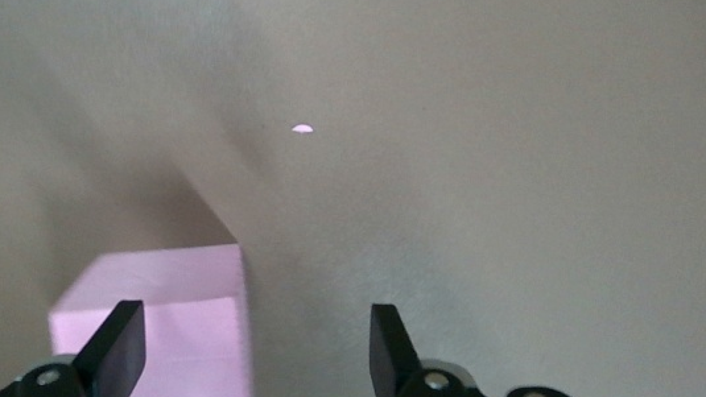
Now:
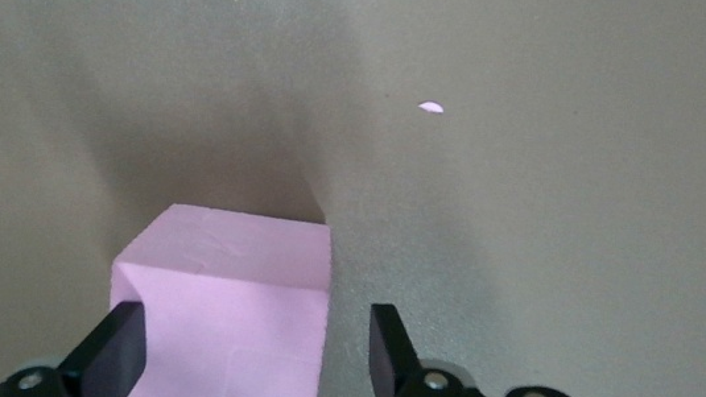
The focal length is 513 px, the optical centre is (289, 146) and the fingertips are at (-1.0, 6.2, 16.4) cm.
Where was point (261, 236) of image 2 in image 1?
[180, 265]
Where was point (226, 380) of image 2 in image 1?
[166, 388]
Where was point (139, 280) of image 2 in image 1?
[74, 324]
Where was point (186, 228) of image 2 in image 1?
[112, 273]
